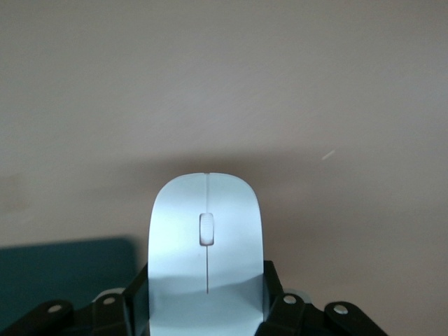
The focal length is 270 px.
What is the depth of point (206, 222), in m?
0.141
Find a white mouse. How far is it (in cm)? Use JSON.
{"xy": [206, 244], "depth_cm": 13.9}
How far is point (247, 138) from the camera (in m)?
0.225
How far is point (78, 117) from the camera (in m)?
0.215
